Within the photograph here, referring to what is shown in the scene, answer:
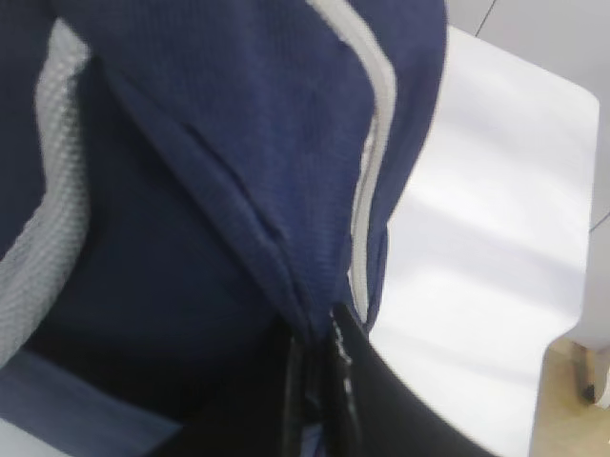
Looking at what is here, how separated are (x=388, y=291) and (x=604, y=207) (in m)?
0.750

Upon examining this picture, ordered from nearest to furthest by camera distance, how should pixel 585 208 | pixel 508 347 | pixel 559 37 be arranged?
pixel 508 347 < pixel 585 208 < pixel 559 37

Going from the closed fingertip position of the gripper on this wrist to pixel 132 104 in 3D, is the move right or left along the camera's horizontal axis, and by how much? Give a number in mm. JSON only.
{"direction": "left", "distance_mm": 34}

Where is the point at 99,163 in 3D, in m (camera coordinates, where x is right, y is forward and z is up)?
(-0.041, 0.094, 0.010)

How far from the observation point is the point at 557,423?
106.1 centimetres

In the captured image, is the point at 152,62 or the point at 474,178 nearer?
the point at 152,62

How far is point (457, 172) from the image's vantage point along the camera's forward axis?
42.9 centimetres

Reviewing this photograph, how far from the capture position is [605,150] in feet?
2.647

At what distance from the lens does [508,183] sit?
1.431 ft

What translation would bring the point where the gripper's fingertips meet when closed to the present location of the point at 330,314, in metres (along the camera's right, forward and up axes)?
(0.003, -0.015, 0.013)

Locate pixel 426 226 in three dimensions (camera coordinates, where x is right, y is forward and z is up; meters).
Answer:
(0.097, 0.376, -0.010)

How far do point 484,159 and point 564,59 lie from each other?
0.513m

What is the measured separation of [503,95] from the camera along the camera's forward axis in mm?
541

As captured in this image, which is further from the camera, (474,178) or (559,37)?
(559,37)

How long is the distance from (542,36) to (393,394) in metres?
0.900

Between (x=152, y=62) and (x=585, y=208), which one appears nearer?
(x=152, y=62)

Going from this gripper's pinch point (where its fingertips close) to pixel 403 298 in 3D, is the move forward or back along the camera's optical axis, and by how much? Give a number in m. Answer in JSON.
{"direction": "forward", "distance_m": 0.205}

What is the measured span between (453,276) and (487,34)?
65.7 centimetres

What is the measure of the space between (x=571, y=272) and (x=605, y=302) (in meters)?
0.798

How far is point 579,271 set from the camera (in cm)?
38.3

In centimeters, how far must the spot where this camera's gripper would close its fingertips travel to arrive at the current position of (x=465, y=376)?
21.3

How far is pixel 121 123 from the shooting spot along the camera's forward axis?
8.9 cm

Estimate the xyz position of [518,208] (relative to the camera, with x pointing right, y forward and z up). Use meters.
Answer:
(0.189, 0.417, 0.004)

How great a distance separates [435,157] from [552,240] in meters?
0.121

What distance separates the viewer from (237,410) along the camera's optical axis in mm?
72

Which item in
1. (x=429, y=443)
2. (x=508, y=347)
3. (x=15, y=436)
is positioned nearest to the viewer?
(x=429, y=443)

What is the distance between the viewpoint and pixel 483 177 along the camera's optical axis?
0.434m
